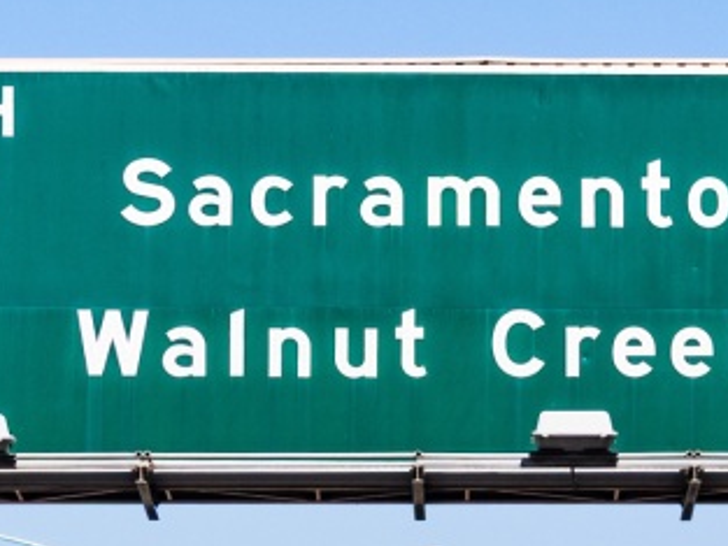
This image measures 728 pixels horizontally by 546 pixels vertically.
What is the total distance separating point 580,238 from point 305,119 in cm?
265

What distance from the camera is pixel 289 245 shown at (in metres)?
34.1

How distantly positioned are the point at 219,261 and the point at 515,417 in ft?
9.67

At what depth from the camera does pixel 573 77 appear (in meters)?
34.4

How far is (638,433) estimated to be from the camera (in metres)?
34.1

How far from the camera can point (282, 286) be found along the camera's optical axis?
34.1 m

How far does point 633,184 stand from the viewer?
112 ft

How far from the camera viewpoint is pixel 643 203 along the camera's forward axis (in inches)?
1348

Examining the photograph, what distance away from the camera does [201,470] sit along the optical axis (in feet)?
111

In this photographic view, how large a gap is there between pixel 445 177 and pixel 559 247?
3.89ft

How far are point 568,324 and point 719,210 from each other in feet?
5.57

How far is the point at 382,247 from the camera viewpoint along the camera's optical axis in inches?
1345

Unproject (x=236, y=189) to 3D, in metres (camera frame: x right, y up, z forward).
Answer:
(-1.13, 0.74, 34.23)

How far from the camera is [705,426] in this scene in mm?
34144

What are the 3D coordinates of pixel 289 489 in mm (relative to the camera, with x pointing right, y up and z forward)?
(-659, -1917, 34242)

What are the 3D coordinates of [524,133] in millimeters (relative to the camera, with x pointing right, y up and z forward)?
(1422, 1237, 34296)

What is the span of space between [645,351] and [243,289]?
3.59 m

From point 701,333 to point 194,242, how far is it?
454 cm
